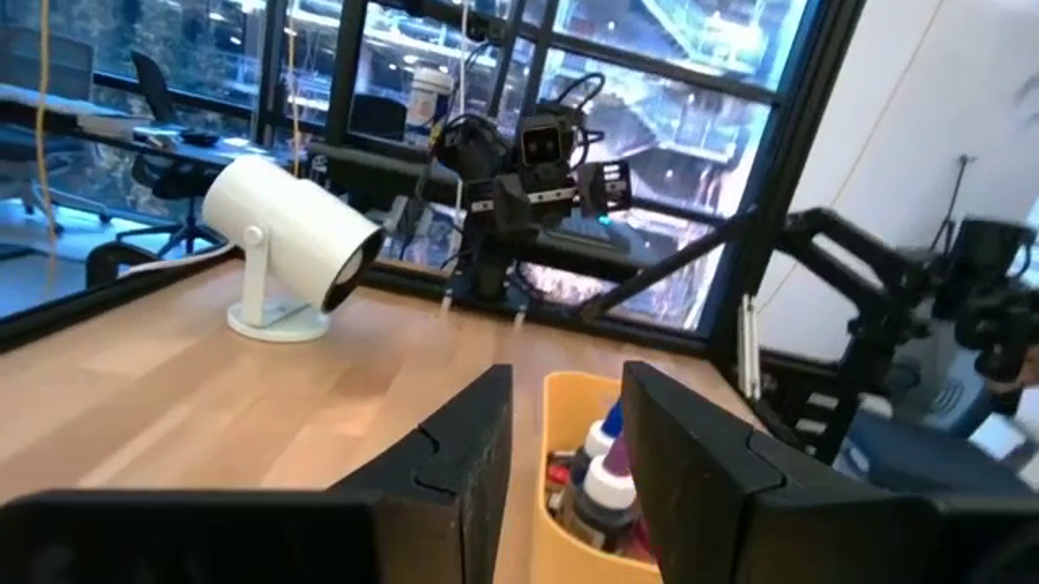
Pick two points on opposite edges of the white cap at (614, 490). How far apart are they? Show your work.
Real size ≈ 2.7 cm
Endpoints: (588, 470), (632, 503)
Size in pixels = √((632 - 588)² + (503 - 470)²) = 55 px
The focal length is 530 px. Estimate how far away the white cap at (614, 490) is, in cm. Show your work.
Depth = focal length · real size / size in pixels = 530 · 2.7 / 55 = 26.0 cm
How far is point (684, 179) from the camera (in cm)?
302.4
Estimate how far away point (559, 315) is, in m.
0.781
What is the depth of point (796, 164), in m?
0.727
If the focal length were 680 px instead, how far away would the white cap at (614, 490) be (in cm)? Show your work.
Depth = focal length · real size / size in pixels = 680 · 2.7 / 55 = 33.4 cm
